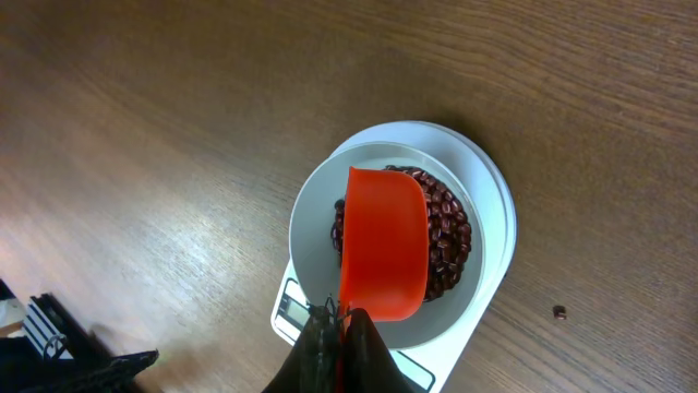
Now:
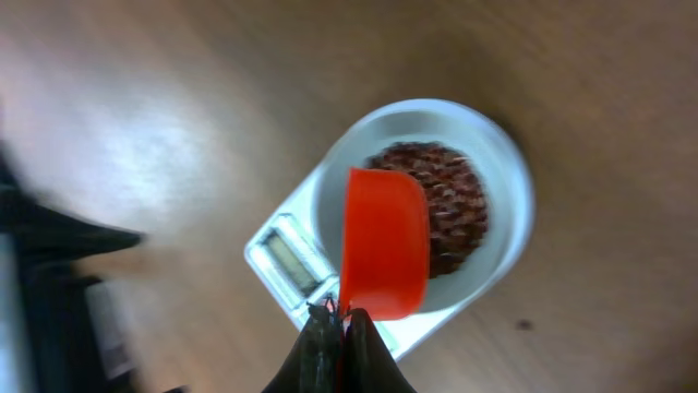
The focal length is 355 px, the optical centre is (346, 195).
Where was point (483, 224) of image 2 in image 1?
[467, 226]
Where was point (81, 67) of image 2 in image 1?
[93, 208]
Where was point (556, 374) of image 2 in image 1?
[614, 354]
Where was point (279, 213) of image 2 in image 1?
[286, 280]
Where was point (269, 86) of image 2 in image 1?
[241, 166]
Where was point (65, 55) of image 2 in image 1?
[79, 202]
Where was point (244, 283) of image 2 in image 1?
[281, 355]
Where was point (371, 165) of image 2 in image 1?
[338, 209]
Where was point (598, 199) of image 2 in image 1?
[577, 156]
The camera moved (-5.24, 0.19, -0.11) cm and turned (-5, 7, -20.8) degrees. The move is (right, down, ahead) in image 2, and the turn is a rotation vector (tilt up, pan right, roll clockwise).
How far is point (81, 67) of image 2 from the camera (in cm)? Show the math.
Match in image 1: (93, 208)
Lens distortion: small
Without the rotation = (93, 208) rotated by (5, -7, 20.8) degrees = (38, 68)
Shift in x = 38 - 81 = -43 px
Pixels from centre = 38 - 346 = -308 px
Depth = (focal length × move right - pixels from centre × move ahead) / shift = (355 × (-5.24) - (-308) × (-0.11)) / (-43) = (-1860.2 - 33.88) / (-43) = -1894.08 / (-43) = 44.0 cm
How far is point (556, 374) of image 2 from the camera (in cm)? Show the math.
Match in image 1: (614, 354)
Lens distortion: small
Without the rotation = (614, 354) rotated by (5, -7, 20.8) degrees = (484, 377)
Shift in x = 484 - 556 = -72 px
Pixels from centre = 484 - 346 = 138 px
Depth = (focal length × move right - pixels from centre × move ahead) / shift = (355 × (-5.24) - 138 × (-0.11)) / (-72) = (-1860.2 - (-15.18)) / (-72) = -1845.02 / (-72) = 25.6 cm
